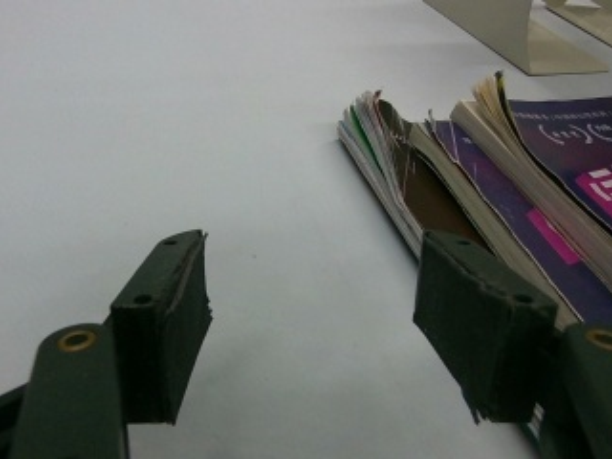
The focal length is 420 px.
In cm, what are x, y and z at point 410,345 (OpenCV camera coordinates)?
(3.3, 3.7, 13.6)

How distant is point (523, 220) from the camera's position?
0.16 metres

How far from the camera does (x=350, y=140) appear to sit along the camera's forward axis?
189mm

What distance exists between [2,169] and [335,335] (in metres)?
0.14

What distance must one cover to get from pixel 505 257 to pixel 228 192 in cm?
10.7

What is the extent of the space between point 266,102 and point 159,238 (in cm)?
10.6

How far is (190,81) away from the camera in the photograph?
0.22 meters

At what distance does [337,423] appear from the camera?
11.4 cm

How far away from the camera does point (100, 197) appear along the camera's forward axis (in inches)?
6.03

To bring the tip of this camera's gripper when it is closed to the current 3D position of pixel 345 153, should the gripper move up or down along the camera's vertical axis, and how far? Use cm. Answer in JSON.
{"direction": "up", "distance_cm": 4.4}

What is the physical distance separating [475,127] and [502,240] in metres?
0.06

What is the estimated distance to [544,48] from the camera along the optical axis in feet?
1.09

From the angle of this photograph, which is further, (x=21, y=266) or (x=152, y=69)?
(x=152, y=69)

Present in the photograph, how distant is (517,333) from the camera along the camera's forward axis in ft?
0.23

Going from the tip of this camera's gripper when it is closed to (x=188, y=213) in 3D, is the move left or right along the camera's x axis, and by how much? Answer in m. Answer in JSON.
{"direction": "left", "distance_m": 0.047}

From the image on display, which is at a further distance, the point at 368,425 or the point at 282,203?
the point at 282,203

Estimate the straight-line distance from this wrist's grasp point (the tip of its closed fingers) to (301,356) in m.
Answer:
0.03

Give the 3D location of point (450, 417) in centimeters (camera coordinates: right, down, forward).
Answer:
(4.1, 5.4, 12.2)

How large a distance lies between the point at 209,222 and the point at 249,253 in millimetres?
21

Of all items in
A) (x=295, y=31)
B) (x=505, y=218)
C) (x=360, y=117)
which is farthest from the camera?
(x=295, y=31)

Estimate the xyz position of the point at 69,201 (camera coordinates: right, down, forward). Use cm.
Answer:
(-8.8, -1.0, 14.9)

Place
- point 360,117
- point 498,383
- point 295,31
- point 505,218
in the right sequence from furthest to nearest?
point 295,31
point 360,117
point 505,218
point 498,383

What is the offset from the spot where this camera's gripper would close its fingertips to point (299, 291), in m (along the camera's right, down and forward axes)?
(-0.005, 0.014, 0.028)

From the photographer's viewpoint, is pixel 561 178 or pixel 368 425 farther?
pixel 561 178

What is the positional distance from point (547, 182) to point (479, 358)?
0.12m

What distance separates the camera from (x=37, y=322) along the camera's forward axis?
0.383 ft

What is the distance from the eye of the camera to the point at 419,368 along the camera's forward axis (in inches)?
5.14
